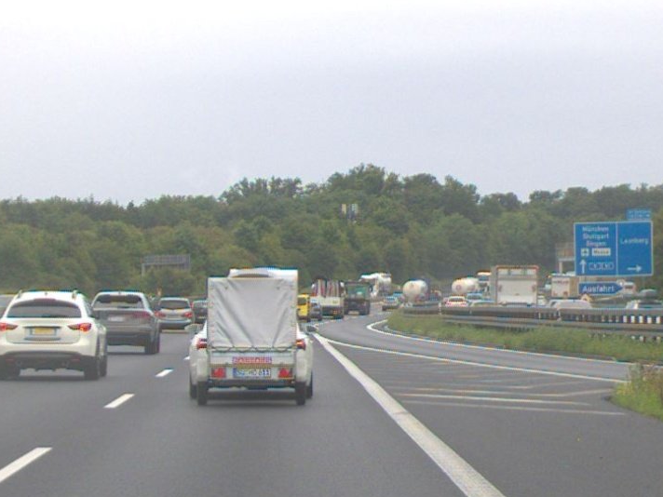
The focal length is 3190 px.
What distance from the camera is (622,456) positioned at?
1190 inches

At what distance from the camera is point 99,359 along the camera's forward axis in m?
56.9

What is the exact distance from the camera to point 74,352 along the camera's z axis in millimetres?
57071

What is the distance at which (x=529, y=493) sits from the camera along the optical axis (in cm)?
2481
